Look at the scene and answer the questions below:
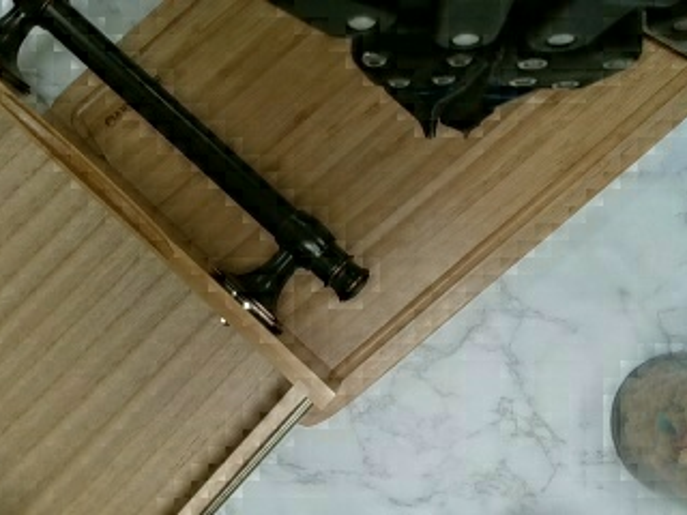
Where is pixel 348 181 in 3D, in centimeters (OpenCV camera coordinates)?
(0.4, -5.2, 45.0)

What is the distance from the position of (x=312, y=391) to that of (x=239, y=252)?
0.446 feet

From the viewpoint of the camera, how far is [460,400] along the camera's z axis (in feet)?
1.473

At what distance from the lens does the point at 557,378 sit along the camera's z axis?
44.7cm

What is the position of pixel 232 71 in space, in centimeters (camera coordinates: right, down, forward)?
(-7.7, -13.0, 45.8)

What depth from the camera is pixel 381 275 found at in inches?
17.47

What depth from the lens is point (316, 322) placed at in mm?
443

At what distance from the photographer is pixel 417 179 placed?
0.448m

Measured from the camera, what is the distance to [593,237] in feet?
1.482

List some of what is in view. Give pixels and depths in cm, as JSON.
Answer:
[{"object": "drawer floor", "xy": [9, 355], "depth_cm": 44.4}, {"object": "cutting board", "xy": [447, 202], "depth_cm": 44.6}, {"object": "handle", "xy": [192, 138], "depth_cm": 39.0}]

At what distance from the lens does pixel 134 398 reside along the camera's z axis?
438mm

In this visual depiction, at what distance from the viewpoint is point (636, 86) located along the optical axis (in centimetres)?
44.6

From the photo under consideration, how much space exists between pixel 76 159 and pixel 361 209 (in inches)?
7.20

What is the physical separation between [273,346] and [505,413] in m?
0.182

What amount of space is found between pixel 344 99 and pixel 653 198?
21.6 centimetres
